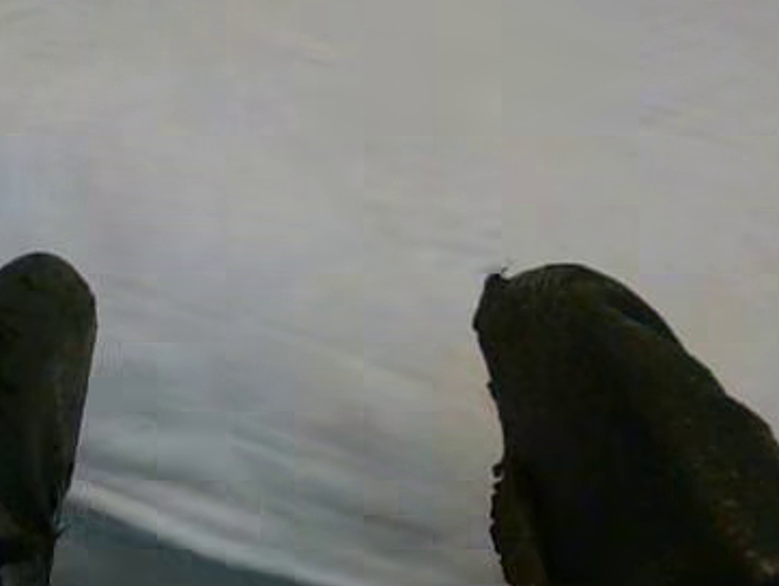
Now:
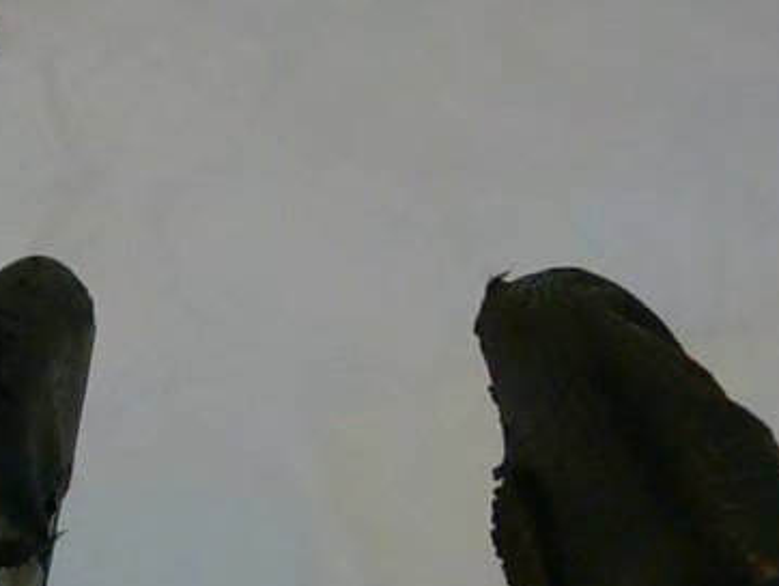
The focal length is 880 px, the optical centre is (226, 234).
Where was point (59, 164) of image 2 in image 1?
[456, 43]
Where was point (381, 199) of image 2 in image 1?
[751, 50]
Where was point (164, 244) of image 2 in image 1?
[585, 90]
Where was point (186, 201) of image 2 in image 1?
[584, 61]
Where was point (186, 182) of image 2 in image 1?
[575, 48]
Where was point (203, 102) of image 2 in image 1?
out of view
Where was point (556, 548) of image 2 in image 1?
on the gripper
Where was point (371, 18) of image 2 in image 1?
out of view
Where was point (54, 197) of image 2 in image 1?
[467, 65]
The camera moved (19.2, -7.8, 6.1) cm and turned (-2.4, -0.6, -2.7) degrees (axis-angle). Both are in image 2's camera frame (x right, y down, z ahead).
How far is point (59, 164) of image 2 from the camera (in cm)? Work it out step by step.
Match in image 1: (456, 43)
Lens distortion: small
Without the rotation = (456, 43) rotated by (2.4, 0.6, 2.7) degrees = (478, 15)
Shift in x = 478 - 59 = 419 px
Pixels from centre = 478 - 226 = 252 px
Depth = (focal length · move right - pixels from centre · move ahead) / shift = (880 · 19.2 - 252 · 6.1) / 419 = (16896 - 1537.2) / 419 = 15358.8 / 419 = 36.7 cm
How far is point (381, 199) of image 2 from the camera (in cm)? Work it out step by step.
Match in image 1: (751, 50)
Lens distortion: small
Without the rotation = (751, 50) rotated by (2.4, 0.6, 2.7) degrees = (778, 36)
Shift in x = 778 - 381 = 397 px
Pixels from centre = 778 - 226 = 552 px
Depth = (focal length · move right - pixels from centre · move ahead) / shift = (880 · 19.2 - 552 · 6.1) / 397 = (16896 - 3367.2) / 397 = 13528.8 / 397 = 34.1 cm
